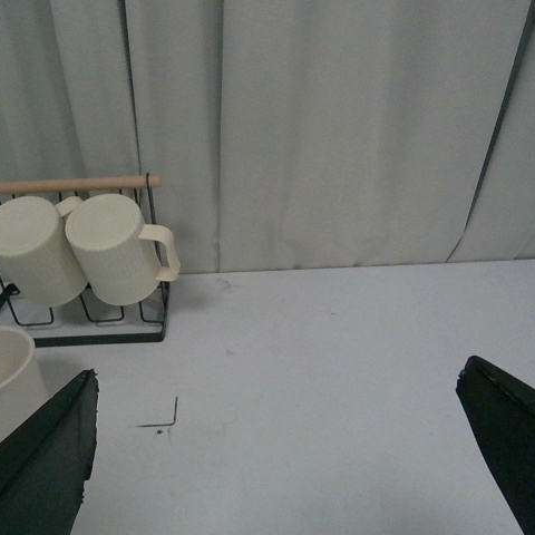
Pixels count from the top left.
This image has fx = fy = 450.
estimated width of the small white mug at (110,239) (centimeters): 9
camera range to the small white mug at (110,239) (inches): 16
